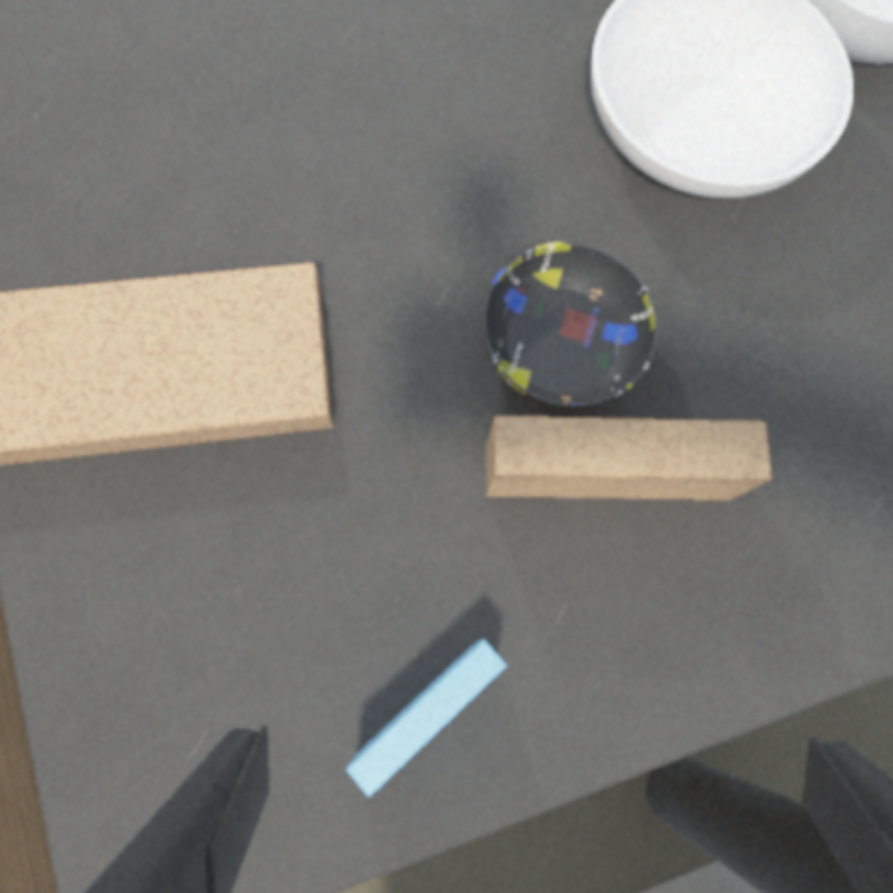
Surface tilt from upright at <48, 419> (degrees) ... 90°
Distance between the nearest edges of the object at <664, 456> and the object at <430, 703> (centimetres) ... 7.4 centimetres
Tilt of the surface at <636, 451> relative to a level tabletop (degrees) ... 0°
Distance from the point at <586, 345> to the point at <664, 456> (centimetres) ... 9.3 centimetres
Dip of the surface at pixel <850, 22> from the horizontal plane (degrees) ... 86°
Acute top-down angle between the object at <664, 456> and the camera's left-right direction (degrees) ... 1°
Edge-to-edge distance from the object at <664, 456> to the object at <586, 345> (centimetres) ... 1.4 centimetres
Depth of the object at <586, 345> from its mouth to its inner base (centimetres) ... 2.5 centimetres
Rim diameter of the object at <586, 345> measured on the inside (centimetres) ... 9.0 centimetres
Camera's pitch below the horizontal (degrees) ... 75°
